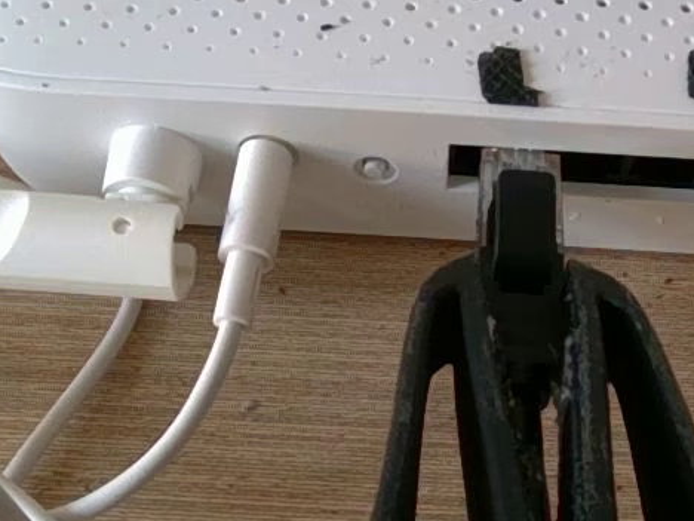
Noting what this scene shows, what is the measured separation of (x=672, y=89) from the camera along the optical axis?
0.147 m

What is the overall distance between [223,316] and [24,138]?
0.164 feet

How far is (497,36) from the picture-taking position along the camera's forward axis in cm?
15.3

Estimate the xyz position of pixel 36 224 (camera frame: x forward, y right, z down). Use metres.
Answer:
(0.151, -0.047, -0.005)

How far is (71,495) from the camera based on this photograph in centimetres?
16.5

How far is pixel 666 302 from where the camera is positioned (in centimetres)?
17.5

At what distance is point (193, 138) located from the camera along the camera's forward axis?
162mm

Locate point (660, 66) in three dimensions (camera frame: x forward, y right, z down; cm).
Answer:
(14.9, 4.9, -3.0)

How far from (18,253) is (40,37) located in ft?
0.118

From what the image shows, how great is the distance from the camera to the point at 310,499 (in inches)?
6.28

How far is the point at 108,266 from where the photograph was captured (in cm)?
15.0

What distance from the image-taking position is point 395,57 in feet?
0.502

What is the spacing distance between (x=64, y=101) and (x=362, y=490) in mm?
79

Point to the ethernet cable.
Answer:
(519, 230)

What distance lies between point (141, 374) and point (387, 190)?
0.055m
